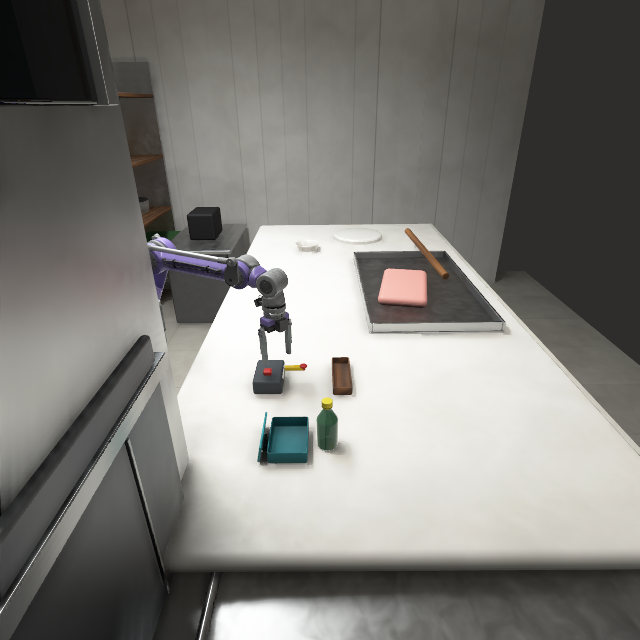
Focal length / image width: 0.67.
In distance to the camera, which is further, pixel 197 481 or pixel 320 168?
pixel 320 168

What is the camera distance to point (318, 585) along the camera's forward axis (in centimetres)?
88.4

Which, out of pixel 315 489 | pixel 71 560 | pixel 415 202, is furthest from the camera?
pixel 415 202

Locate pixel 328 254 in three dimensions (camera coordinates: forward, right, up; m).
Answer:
(2.568, 0.050, 0.388)

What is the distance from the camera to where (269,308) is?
3.999 feet

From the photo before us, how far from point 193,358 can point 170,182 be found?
1.80 m

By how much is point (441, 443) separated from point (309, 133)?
333.6 cm

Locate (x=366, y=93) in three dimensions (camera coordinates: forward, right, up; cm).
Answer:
(366.3, 39.3, 191.5)

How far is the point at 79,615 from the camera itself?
1.847 ft

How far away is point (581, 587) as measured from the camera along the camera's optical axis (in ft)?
2.87

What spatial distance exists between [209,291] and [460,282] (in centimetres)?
213.5

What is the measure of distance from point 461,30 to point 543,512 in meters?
3.77

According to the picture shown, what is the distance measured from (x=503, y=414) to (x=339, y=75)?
332.3 centimetres

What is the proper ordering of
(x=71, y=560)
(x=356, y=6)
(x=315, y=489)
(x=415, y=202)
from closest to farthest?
(x=71, y=560)
(x=315, y=489)
(x=356, y=6)
(x=415, y=202)

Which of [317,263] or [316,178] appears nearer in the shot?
[317,263]

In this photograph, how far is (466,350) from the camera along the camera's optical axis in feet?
5.11

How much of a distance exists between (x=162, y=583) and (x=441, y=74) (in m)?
3.98

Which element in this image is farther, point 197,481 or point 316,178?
point 316,178

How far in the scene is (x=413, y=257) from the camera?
2461 millimetres

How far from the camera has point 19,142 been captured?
490mm

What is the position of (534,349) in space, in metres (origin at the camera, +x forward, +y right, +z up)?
(1.558, 0.771, -0.106)

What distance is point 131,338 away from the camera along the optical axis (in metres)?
0.77

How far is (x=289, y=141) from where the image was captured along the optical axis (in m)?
3.83
